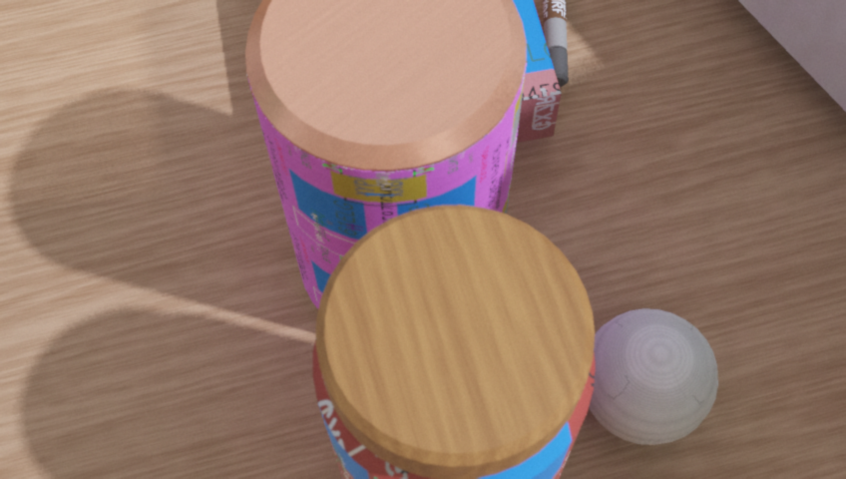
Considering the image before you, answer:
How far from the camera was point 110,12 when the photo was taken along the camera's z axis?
1.345 feet

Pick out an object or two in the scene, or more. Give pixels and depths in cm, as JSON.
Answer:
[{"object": "can", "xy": [383, 113], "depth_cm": 24.7}, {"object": "ball", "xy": [651, 377], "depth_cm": 30.6}]

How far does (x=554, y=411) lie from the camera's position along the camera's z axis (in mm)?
212

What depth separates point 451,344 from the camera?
21.8 cm

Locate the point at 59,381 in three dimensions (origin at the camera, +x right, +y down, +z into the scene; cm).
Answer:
(-11.5, 4.5, 34.8)

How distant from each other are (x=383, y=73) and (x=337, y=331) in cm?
6.5

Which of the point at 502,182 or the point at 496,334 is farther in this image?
the point at 502,182

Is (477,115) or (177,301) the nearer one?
(477,115)

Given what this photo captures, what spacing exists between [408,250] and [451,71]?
48 mm

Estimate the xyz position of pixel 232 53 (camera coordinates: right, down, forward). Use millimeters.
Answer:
(-69, -68, 402)

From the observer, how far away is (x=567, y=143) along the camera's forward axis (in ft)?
1.259

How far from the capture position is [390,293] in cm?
22.3

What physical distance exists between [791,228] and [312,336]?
16.3 cm

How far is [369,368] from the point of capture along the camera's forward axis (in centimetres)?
21.6

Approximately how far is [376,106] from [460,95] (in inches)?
0.75

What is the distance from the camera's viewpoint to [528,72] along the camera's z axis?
36.3 cm

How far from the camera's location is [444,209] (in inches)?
9.11

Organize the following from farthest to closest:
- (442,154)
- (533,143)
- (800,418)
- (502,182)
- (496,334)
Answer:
(533,143) → (800,418) → (502,182) → (442,154) → (496,334)
